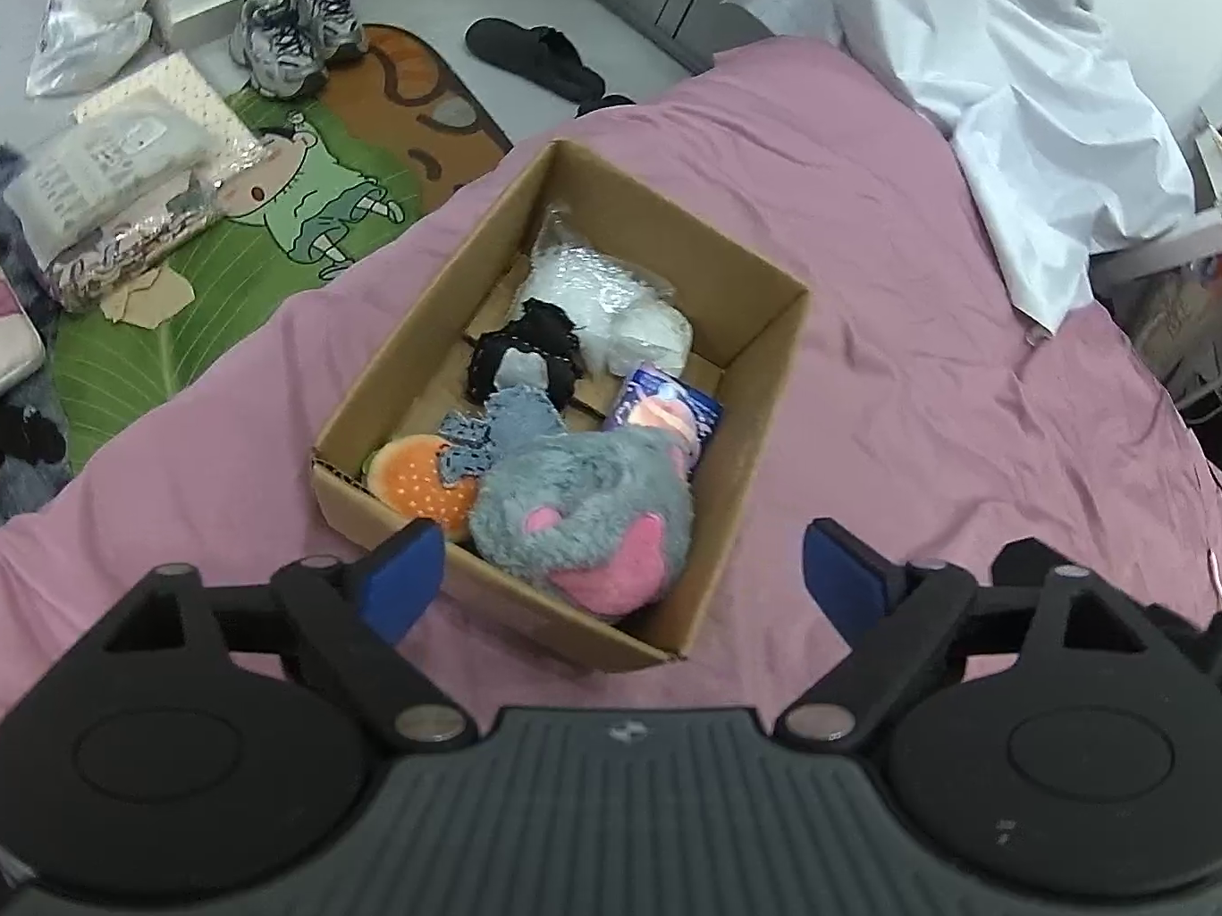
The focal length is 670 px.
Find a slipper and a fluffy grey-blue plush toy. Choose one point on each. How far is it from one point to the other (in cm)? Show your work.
Slipper: pixel (536, 53), depth: about 109.0 cm
Fluffy grey-blue plush toy: pixel (586, 516), depth: about 22.8 cm
Gap across the image: about 63.3 cm
Depth gap = 109.0 - 22.8 = 86.2 cm
Distance = sqrt(gap across the image^2 + depth gap^2) = sqrt(63.3^2 + 86.2^2) = 106.9 cm
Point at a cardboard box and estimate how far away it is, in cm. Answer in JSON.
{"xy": [745, 307], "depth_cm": 34.5}
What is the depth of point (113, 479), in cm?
24.2
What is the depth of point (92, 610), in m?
0.207
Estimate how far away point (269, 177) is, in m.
0.846
